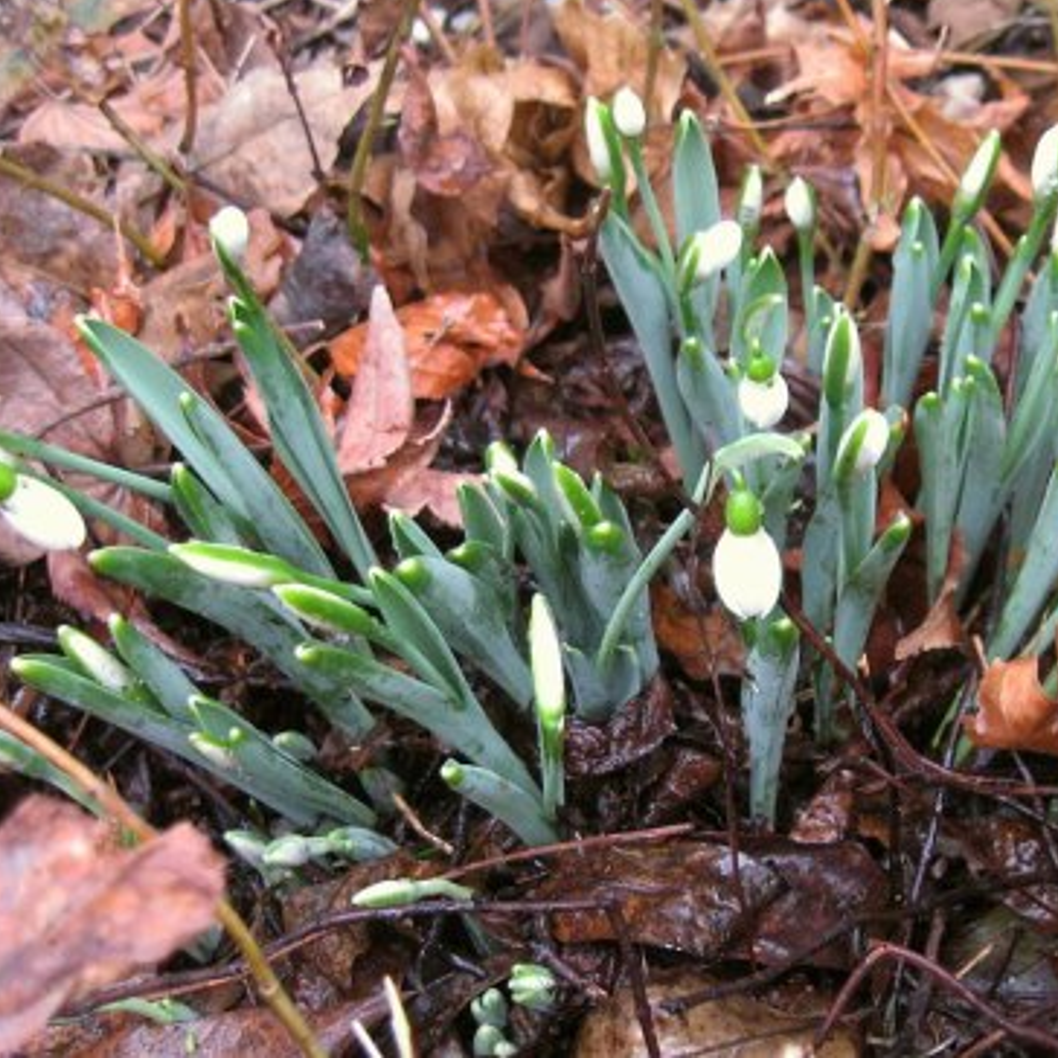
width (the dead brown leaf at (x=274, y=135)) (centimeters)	3.7
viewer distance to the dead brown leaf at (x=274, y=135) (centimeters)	62.4
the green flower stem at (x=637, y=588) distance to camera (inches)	17.2
